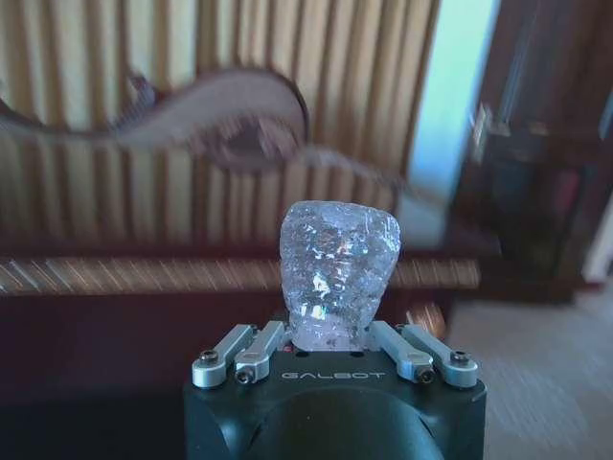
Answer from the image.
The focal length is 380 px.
### Camera distance of the spot at (x=528, y=394), in m?
about 1.39 metres

### how far is the spot at (x=141, y=88) from the spot at (x=528, y=394) in real life
Measure in m.
about 2.03 metres

### Compute the depth of the spot at (x=592, y=360) in camera coordinates. Measure in m.
about 1.65 metres

### the depth at the spot at (x=457, y=343), in m?
about 1.64 metres

### Depth check: is the spot at (x=117, y=24) in front of the spot at (x=141, y=88) from the camera's point of view? Reply YES or NO.
NO

